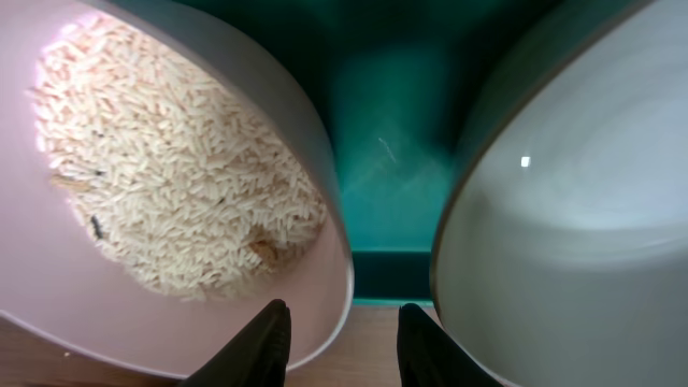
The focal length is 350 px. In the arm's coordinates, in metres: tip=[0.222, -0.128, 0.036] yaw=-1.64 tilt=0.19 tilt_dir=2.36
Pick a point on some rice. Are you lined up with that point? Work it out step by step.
Rice: at (195, 200)
Where the gripper would land: (342, 312)
Offset right in the picture ≈ -0.052 m
Offset up in the picture ≈ 0.014 m
Picture right, in the arm's axes = (cos(yaw), sin(yaw)) = (cos(-1.64), sin(-1.64)) = (-0.069, -0.998)
Picture up, in the arm's axes = (-sin(yaw), cos(yaw)) = (0.998, -0.069)
Move = offset right · picture right + offset up · picture up = -0.052 · (-0.069, -0.998) + 0.014 · (0.998, -0.069) = (0.018, 0.051) m
Target = tip + move = (0.222, -0.128) + (0.018, 0.051) = (0.240, -0.077) m
Distance to move = √(0.018² + 0.051²) = 0.054 m
Lined up (within 0.02 m)? 0.054 ≥ 0.02, so no
